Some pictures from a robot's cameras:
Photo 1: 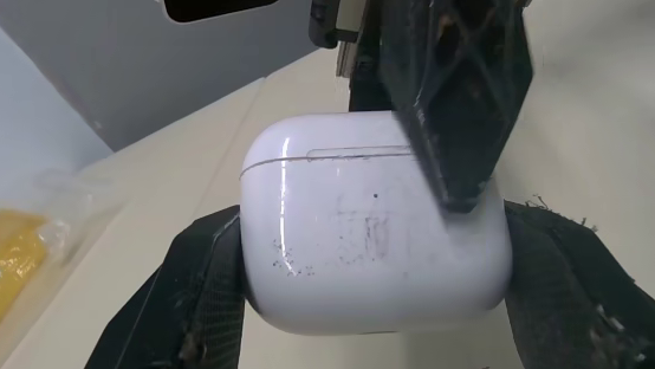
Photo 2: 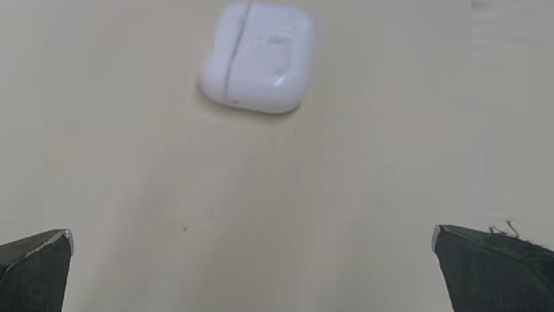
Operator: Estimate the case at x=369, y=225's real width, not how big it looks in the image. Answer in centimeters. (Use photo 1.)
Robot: Just about 4.8 centimetres.
